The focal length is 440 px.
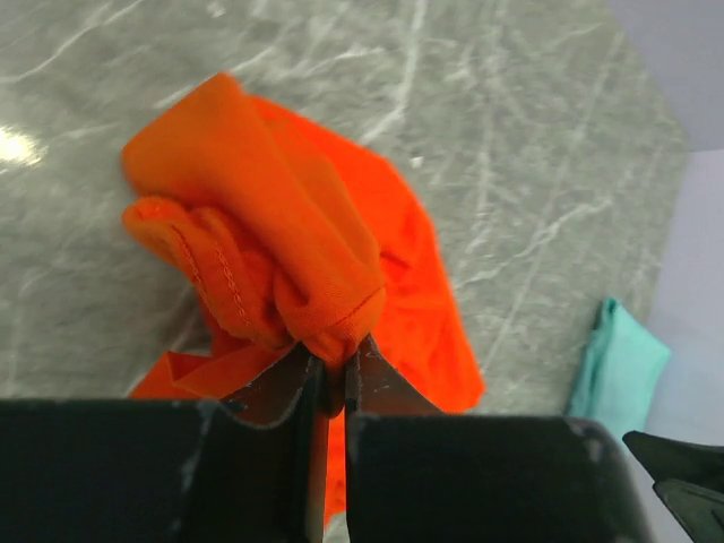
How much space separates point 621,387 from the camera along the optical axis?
2.020 ft

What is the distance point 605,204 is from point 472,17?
0.33m

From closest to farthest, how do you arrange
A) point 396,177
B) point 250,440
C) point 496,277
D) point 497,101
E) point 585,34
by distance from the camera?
point 250,440 → point 396,177 → point 497,101 → point 496,277 → point 585,34

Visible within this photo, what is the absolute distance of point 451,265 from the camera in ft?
1.31

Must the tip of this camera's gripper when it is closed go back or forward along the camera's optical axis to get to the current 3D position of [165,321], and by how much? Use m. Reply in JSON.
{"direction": "forward", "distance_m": 0.102}

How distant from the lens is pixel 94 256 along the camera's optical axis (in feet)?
0.74

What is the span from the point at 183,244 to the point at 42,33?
0.14 metres

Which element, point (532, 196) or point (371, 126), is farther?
point (532, 196)

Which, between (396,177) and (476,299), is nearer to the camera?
(396,177)

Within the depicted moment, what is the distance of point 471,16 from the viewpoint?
0.37 meters

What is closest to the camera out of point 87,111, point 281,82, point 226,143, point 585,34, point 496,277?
point 226,143

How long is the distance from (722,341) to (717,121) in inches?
13.42

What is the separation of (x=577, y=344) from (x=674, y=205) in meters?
0.37

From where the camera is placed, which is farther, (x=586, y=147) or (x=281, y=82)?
(x=586, y=147)

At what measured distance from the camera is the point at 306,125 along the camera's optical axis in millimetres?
274

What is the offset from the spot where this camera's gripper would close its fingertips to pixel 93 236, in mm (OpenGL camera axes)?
(-130, 37, -74)

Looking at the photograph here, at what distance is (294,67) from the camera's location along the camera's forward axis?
280 mm

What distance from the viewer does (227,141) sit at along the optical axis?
0.17 metres

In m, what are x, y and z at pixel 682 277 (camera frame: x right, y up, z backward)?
(0.542, -0.006, -0.737)

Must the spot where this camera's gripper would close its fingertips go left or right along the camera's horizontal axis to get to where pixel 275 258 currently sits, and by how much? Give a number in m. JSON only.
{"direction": "left", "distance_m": 0.021}

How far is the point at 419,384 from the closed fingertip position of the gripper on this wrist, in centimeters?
22.4

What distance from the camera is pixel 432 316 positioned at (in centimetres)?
35.3

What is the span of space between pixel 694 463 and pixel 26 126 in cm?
53.4

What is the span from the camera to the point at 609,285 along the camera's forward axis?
2.033ft

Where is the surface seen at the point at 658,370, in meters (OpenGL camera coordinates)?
(0.481, -0.155, -0.706)

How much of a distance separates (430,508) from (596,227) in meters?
0.62

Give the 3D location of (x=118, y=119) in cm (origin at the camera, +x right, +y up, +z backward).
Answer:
(-12.3, 7.9, -22.3)
